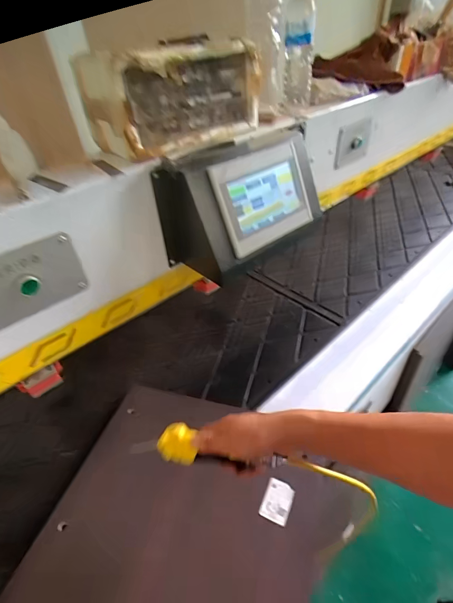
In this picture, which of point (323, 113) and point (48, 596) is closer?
point (48, 596)

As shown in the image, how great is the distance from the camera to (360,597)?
1.07 metres

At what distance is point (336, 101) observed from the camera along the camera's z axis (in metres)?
0.75

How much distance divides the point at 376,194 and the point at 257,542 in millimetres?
1347

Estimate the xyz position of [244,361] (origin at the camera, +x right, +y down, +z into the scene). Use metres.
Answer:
(0.044, 0.147, 0.795)

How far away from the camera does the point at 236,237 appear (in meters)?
0.53

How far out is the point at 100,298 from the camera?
530mm

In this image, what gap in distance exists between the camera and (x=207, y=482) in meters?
0.58

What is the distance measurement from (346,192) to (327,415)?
71.6cm

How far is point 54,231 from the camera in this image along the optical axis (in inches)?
17.32

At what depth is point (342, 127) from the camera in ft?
2.54

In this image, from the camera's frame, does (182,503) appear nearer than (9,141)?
No

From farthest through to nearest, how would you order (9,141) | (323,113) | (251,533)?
1. (323,113)
2. (251,533)
3. (9,141)

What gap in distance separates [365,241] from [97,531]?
3.837ft

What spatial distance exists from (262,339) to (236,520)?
1.356 feet

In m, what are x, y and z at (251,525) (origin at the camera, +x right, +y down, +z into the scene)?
(0.040, 0.370, 0.536)

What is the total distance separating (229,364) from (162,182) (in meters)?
0.46

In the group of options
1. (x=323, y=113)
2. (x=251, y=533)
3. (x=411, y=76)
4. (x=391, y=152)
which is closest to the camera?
(x=251, y=533)

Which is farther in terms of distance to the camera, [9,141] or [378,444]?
[9,141]

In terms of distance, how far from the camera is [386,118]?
2.934ft

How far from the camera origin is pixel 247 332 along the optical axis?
0.88 meters

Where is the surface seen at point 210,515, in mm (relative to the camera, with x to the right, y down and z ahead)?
(-27, 360, 549)

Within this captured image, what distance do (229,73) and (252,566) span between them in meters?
0.78
